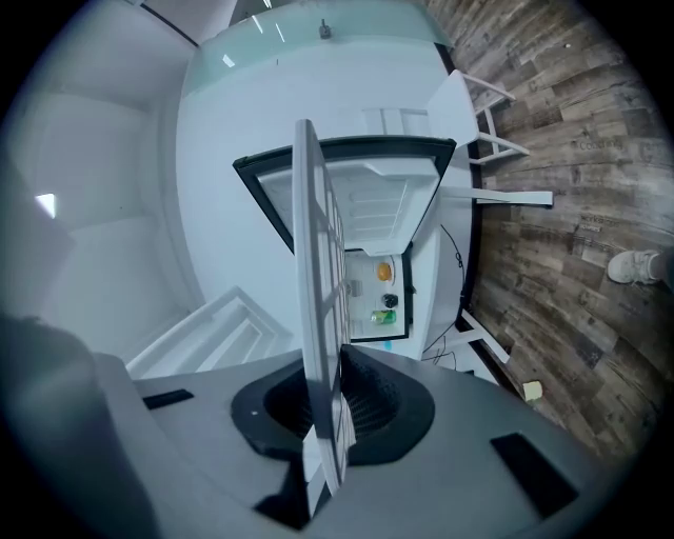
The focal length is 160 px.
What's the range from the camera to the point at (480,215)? 0.877 m.
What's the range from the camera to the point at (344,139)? 0.198 m.
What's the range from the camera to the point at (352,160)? 0.222 m.
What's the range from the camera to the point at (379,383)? 0.068 m.
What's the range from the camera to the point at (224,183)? 0.945 m.
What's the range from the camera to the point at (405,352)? 0.720 m.
